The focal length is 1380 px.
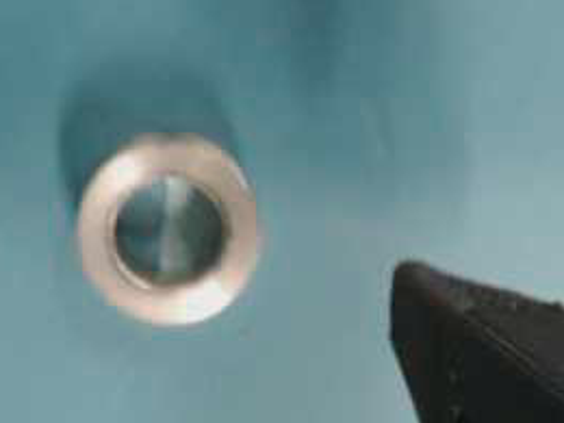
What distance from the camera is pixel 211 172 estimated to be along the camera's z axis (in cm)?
17.8

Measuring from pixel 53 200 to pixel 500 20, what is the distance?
65mm

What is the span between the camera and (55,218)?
0.617ft

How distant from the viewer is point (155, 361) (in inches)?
7.54

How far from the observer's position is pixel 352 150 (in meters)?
0.19

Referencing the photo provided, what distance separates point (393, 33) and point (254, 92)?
0.067 ft

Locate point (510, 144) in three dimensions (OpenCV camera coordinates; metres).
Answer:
(0.031, -0.009, 0.192)

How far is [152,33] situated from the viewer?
18.6cm

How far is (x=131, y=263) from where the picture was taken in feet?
0.60

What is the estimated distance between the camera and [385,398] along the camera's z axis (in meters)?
0.20

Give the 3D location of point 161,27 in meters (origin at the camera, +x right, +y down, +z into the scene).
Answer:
(-0.016, -0.025, 0.186)

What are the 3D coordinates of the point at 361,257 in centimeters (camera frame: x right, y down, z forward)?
(1.1, 0.6, 19.2)

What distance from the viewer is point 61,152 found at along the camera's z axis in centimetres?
18.7

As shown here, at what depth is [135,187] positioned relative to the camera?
0.18 meters
